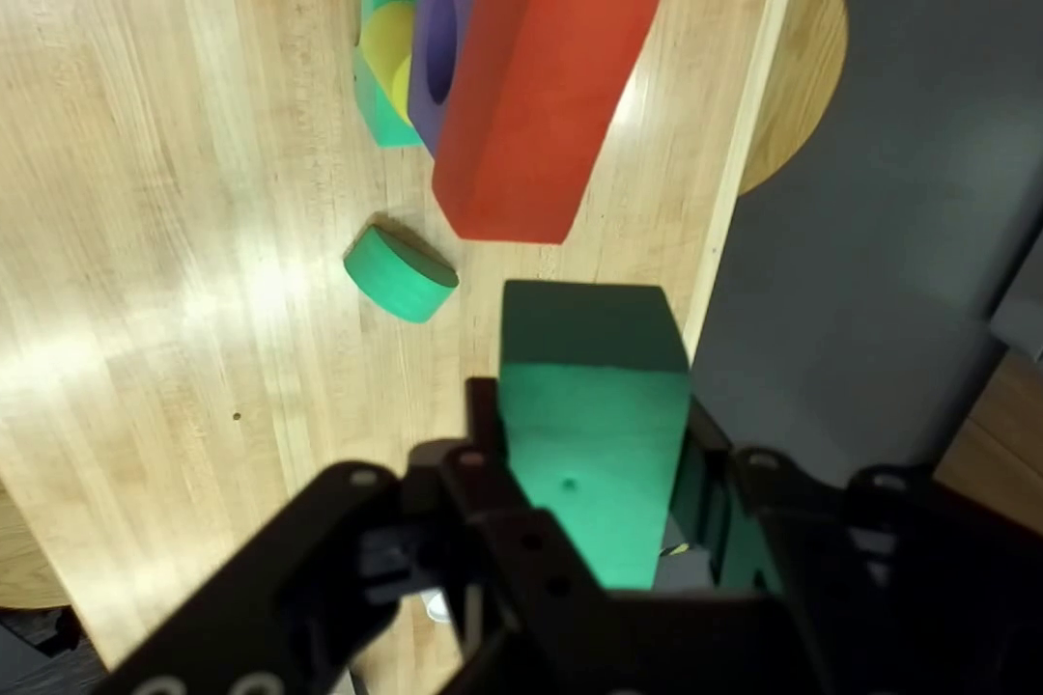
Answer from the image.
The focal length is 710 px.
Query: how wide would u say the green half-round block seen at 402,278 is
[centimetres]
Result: Roughly 4.7 centimetres.
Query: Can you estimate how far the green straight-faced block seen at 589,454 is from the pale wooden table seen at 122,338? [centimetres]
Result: Just about 43.7 centimetres.
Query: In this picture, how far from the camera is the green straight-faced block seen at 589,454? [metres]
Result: I'd estimate 0.149 metres.
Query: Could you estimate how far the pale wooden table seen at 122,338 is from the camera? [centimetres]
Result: It's 49.9 centimetres away.
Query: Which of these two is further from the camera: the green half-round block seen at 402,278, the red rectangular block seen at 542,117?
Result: The farther one is the green half-round block.
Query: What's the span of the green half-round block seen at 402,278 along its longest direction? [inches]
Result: I'd put the green half-round block seen at 402,278 at 2.9 inches.
